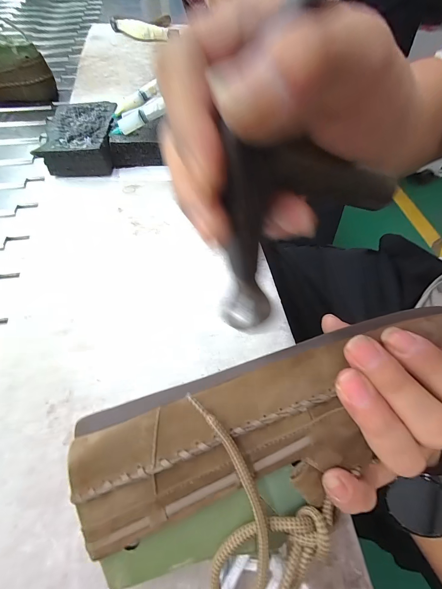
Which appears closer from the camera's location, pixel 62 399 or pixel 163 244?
pixel 62 399

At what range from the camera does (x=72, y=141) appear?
13.21 inches

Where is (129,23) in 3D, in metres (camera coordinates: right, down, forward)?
(-0.214, -0.636, 0.619)

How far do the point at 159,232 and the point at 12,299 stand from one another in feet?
0.633

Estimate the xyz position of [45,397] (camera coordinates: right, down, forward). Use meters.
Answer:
(-0.135, 0.079, 0.204)

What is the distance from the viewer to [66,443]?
0.620ft

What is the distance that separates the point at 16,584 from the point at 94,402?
0.100m

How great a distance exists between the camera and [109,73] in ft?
1.664

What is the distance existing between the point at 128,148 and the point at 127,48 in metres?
0.453

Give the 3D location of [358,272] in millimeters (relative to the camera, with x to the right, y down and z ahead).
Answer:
(207, -34, 398)

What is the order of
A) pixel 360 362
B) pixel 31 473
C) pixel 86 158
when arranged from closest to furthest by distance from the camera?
pixel 360 362, pixel 31 473, pixel 86 158

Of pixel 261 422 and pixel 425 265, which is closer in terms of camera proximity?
pixel 261 422

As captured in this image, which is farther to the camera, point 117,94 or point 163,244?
point 117,94

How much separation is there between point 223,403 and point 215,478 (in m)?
0.036

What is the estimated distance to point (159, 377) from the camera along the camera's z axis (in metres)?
0.217

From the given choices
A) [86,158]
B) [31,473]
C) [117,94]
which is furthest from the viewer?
[117,94]

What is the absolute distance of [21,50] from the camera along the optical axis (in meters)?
0.499

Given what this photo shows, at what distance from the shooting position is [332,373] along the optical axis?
0.465 feet

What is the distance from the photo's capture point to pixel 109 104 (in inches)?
14.85

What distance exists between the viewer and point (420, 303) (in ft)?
1.158

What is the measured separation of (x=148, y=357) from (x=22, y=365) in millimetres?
100

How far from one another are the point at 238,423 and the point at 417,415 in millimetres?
84

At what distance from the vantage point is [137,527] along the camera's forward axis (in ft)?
0.430
